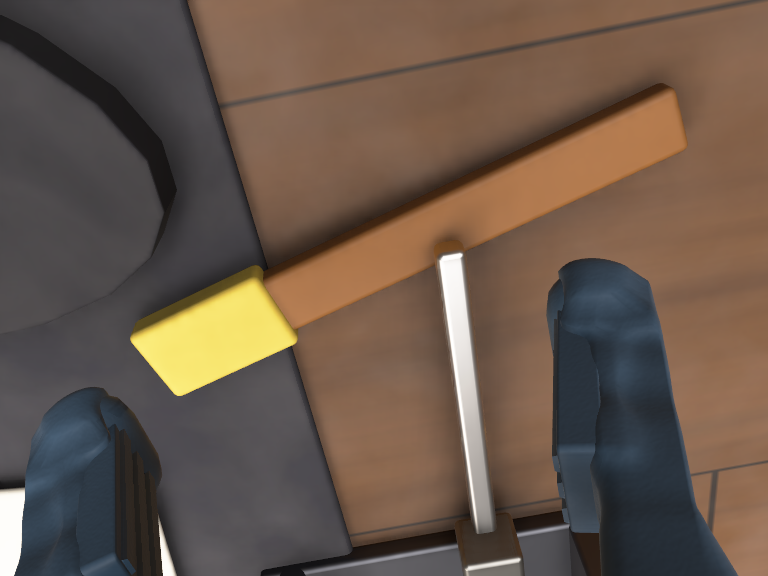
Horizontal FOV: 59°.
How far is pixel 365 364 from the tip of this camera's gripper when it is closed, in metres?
0.089

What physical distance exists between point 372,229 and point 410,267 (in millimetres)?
15

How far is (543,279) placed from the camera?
0.200 metres

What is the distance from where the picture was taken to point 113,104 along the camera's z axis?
15.4 cm

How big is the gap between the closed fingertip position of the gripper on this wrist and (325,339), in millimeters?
84

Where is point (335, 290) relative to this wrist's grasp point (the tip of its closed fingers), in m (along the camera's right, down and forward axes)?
(-0.006, -0.014, 0.062)

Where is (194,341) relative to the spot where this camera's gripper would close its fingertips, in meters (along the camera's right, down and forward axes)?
(-0.044, 0.000, 0.063)

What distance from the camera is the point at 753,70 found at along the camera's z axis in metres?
0.173

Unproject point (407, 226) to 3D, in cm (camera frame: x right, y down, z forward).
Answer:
(0.6, -1.6, 17.7)

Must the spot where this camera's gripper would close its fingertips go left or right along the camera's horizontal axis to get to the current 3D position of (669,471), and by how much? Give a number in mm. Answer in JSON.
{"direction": "right", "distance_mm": 40}

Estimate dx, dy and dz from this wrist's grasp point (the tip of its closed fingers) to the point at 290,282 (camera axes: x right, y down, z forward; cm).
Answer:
(-1.8, -1.6, 5.9)

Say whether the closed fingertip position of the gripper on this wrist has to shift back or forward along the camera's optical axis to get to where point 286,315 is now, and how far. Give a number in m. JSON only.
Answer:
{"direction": "forward", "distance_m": 0.064}

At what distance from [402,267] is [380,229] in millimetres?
13

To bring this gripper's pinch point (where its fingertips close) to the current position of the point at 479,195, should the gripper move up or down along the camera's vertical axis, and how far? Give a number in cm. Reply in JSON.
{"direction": "up", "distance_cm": 3.9}

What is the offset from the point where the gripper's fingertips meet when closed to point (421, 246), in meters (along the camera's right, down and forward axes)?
(0.017, -0.026, 0.058)

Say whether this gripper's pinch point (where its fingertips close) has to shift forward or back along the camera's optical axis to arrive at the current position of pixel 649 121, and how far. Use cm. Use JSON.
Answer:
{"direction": "forward", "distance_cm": 4.7}

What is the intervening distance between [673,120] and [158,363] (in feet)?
0.489

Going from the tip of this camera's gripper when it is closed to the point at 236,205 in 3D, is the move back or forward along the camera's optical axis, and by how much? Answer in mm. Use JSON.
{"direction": "forward", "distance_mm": 56}

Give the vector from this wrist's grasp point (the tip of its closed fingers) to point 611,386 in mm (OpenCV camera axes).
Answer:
(37, -2, -32)

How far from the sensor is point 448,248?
17.5 cm
